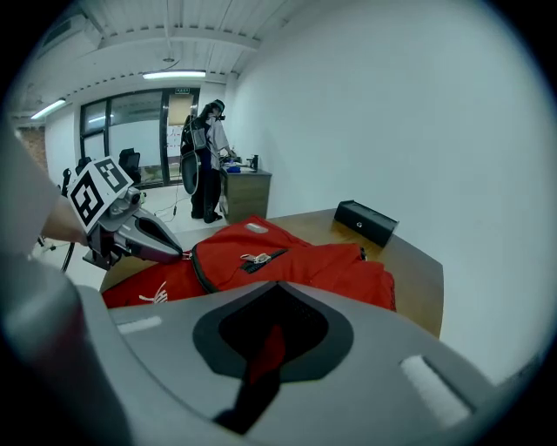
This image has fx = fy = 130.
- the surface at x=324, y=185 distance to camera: 0.830 m.
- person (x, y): x=202, y=160
